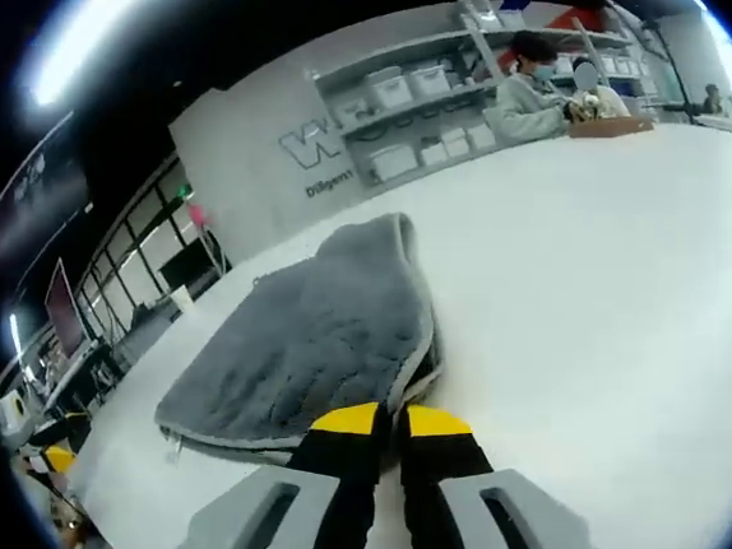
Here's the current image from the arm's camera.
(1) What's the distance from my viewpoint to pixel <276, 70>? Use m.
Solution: 2.2
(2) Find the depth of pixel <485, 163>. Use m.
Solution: 0.8
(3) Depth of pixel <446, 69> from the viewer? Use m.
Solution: 2.2
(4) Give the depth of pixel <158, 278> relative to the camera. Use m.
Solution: 3.4
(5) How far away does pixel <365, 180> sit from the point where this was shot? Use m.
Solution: 2.5
